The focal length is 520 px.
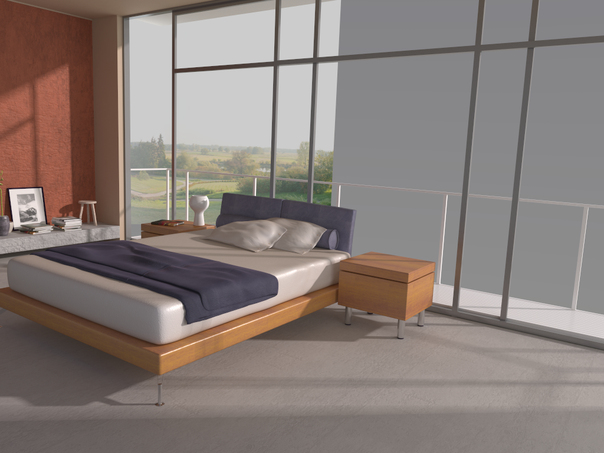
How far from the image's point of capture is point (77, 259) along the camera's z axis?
4.00 metres

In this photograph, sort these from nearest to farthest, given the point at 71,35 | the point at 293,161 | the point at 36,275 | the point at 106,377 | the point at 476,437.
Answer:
1. the point at 476,437
2. the point at 106,377
3. the point at 36,275
4. the point at 71,35
5. the point at 293,161

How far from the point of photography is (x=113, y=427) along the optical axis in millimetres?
2761

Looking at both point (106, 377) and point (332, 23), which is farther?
point (332, 23)

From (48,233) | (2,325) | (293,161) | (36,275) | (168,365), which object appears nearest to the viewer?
(168,365)

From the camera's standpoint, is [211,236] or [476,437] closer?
[476,437]

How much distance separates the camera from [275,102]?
5.79m

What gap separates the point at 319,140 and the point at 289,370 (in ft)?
74.1

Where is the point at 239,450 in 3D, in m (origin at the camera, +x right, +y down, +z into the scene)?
(-0.31, 1.12, 2.60)

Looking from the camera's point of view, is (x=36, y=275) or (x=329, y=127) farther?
(x=329, y=127)

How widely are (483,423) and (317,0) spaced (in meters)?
4.31

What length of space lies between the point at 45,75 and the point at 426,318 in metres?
5.80

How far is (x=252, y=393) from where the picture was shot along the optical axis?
126 inches

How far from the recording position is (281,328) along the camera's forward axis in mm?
4368

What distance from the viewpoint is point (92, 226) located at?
7338 mm

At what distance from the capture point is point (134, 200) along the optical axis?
23.7 metres

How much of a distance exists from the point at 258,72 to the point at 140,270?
71.9 ft

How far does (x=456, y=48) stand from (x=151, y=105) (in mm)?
20725

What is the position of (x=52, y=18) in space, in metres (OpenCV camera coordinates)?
(-3.32, -2.76, 6.95)

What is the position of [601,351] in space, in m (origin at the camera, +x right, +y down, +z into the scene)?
(2.37, 0.99, 4.14)

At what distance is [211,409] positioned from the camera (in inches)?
118

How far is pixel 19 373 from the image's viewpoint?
3342 mm

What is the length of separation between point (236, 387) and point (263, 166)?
2214 centimetres
